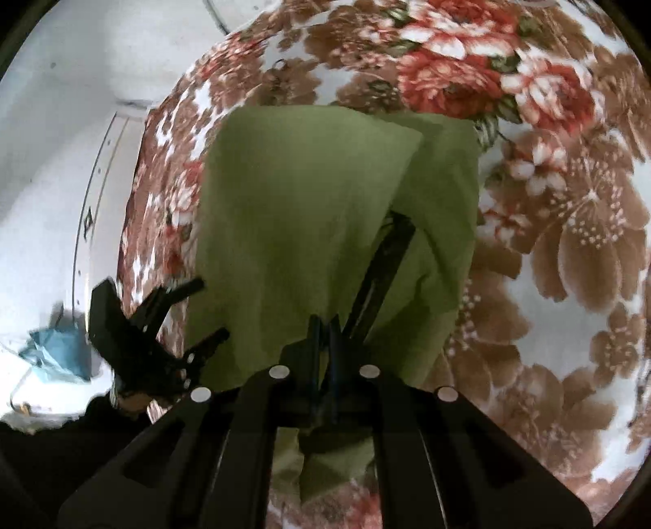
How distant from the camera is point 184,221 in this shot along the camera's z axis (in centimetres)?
49.4

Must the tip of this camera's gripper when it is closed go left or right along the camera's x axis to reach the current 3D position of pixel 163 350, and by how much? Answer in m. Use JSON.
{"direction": "left", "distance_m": 0.180}

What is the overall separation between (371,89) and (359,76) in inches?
1.50

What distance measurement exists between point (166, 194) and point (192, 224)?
0.236 metres

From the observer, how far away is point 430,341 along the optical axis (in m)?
0.186

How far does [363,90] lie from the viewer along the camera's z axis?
27.9 cm

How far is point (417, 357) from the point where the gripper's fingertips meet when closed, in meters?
0.102

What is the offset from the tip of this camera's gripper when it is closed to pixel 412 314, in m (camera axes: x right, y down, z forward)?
(0.070, 0.005, 0.065)

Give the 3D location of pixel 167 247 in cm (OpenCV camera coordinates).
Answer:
(-39.3, -4.1, 53.2)

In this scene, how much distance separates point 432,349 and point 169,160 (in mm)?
828

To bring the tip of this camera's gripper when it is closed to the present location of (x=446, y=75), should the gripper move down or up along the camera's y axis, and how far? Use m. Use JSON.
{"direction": "up", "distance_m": 0.267}

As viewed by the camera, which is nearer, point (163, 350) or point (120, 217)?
point (163, 350)

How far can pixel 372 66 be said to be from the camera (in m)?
0.271

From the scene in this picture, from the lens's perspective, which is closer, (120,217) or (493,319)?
(493,319)

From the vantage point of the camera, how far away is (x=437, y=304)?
18.7 cm

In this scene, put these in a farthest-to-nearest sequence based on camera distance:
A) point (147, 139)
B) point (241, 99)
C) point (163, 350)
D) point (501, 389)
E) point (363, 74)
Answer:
point (147, 139) → point (241, 99) → point (363, 74) → point (163, 350) → point (501, 389)

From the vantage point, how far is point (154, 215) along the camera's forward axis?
0.630 m

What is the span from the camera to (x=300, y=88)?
0.347m

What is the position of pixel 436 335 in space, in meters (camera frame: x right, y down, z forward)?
(0.091, 0.059, 0.186)

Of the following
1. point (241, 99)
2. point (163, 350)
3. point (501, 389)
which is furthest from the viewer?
point (241, 99)

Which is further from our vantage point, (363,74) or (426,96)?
(363,74)

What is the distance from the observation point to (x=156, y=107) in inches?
29.85

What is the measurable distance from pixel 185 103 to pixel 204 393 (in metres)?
0.868

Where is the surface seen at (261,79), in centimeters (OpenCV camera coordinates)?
(-13.6, -39.3, 41.2)

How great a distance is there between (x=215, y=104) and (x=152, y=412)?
0.878 metres

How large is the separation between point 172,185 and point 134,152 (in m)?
0.662

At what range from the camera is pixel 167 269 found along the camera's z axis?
0.525m
